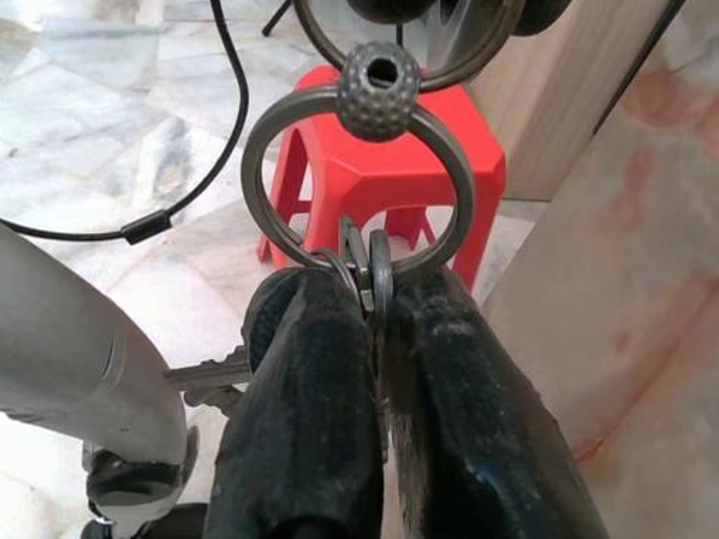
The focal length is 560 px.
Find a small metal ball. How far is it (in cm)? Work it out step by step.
Position in the image: (378, 92)
Endpoints: (366, 140), (387, 42)
Span in pixels = sqrt((387 - 366)^2 + (140 - 42)^2) = 100 px
Real span: about 1.2 cm
Depth = focal length * real span / span in pixels = 560 * 1.2 / 100 = 6.7 cm
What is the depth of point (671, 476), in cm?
22.4
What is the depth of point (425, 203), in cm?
74.1
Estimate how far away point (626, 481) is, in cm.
24.8
